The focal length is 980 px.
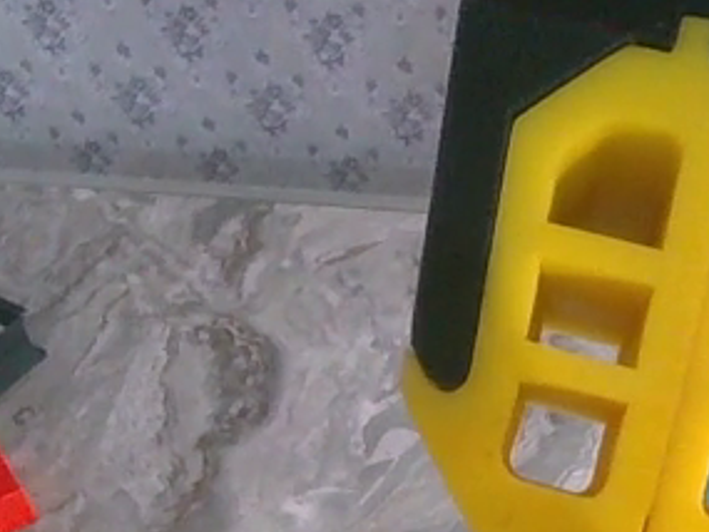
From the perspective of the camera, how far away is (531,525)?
0.090m

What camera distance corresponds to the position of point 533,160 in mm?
85

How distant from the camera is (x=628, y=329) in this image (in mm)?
91

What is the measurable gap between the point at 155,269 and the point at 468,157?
26.63 inches

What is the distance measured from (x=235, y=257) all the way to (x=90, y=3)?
24.4 cm

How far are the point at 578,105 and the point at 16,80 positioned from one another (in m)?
0.872

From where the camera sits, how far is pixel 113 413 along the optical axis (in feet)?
2.098

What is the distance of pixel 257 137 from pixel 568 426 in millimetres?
407

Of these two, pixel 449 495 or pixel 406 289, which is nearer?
pixel 449 495

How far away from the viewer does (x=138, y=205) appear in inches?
31.84

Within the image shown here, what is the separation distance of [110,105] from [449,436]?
83.5 centimetres

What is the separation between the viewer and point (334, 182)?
875 mm

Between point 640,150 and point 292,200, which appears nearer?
point 640,150

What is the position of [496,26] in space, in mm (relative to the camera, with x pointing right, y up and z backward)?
(12, 21, -84)

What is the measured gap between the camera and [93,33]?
84.0 cm

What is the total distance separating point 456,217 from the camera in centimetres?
8.7

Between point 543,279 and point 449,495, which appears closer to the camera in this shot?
point 543,279

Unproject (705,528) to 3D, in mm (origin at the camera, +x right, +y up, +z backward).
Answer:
(32, -24, -86)

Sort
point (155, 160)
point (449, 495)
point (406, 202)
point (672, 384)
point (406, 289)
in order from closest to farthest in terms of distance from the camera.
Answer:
point (672, 384) → point (449, 495) → point (406, 289) → point (406, 202) → point (155, 160)

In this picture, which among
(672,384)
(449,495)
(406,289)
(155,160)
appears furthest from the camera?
(155,160)

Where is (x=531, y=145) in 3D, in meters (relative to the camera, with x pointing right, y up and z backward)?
(0.015, 0.011, -0.085)

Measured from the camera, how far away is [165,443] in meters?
0.616

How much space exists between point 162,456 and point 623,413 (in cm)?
55.0
